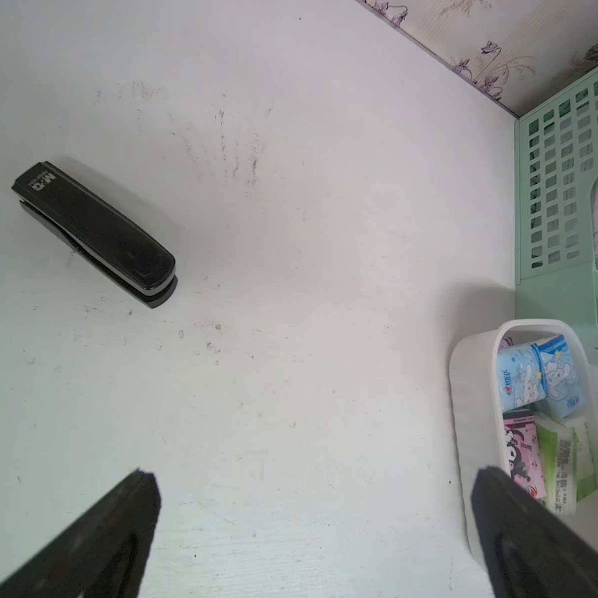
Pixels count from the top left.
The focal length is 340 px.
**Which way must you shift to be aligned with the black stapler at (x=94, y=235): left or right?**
Left, that's it.

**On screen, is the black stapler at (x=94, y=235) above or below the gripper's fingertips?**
The black stapler at (x=94, y=235) appears above the gripper's fingertips in the photo.

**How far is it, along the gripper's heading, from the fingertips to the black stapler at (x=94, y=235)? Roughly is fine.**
14 centimetres from the fingertips.

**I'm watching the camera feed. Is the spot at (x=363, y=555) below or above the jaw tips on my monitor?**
The spot at (x=363, y=555) appears below the jaw tips in the shot.

